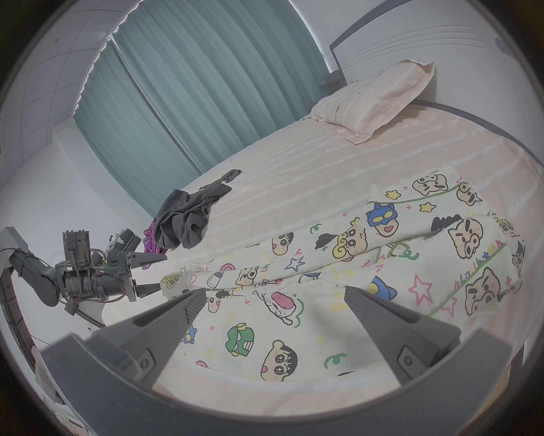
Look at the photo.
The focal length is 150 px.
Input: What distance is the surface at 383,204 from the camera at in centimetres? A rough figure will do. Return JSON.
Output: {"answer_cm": 17}
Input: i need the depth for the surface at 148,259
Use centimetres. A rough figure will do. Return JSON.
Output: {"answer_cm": 21}
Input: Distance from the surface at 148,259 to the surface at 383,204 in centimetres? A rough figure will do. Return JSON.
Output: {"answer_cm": 39}
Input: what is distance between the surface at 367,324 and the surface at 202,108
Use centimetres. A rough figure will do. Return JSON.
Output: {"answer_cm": 181}
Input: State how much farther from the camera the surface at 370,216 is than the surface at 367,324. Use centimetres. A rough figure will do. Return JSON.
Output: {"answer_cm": 11}
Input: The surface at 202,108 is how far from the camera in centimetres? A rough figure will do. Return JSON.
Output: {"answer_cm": 120}
